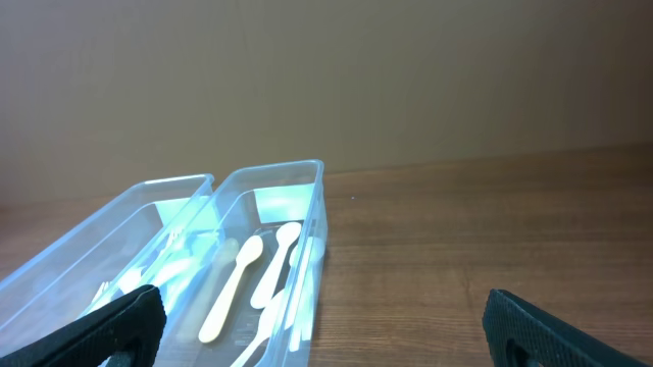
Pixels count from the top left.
**Question:** depth of point (467, 336)
Give it in inches.
**Answer:** roughly 11.1 in

**Question:** Which of point (161, 52) and point (186, 224) is the camera farther from?
**Answer:** point (161, 52)

**Question:** Roughly how much farther back than point (525, 320) is point (18, 77) (inches)?
**Answer:** roughly 22.2 in

**Question:** What depth does the camera see point (224, 247) at (inches)?
**Answer:** roughly 18.3 in

**Question:** Depth estimate for point (300, 24), please. Give it in inches.
**Answer:** roughly 20.9 in

**Question:** How far is point (18, 77) to point (186, 224) (inches)?
**Answer:** roughly 21.3 in

**Question:** Length of the straight line joining point (161, 52) and point (224, 247) (inches)?
**Answer:** roughly 14.7 in

